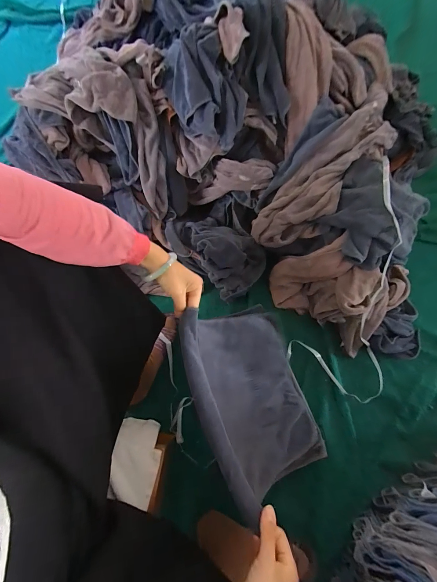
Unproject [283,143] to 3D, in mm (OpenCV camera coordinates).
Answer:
(164, -371, 663)

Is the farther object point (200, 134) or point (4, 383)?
point (200, 134)

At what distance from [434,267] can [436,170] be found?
1.082 ft

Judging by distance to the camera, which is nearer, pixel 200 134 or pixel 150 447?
pixel 150 447

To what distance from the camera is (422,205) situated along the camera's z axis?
2.001 feet

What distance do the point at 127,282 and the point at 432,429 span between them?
0.756m

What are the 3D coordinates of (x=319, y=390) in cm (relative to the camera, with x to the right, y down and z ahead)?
(24.1, 23.8, 62.9)

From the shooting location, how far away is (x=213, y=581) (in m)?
0.335

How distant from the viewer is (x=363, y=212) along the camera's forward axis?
562 millimetres

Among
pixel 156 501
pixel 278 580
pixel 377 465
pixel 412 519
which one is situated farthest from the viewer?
pixel 377 465

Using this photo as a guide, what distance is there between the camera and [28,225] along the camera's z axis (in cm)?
29.1

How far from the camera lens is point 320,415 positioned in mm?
610

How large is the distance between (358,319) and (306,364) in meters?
0.164

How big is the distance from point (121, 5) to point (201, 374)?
0.999m

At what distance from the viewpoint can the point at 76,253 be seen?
1.092ft

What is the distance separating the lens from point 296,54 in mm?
556

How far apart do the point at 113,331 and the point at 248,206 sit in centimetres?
45.4

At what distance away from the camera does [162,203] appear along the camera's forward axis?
654mm

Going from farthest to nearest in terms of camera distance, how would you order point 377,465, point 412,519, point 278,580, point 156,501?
point 377,465 → point 156,501 → point 412,519 → point 278,580

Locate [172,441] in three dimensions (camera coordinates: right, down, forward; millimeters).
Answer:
(-103, 333, 583)

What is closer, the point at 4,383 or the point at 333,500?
the point at 4,383

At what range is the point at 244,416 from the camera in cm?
53.1

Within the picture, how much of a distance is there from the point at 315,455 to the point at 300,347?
228 mm
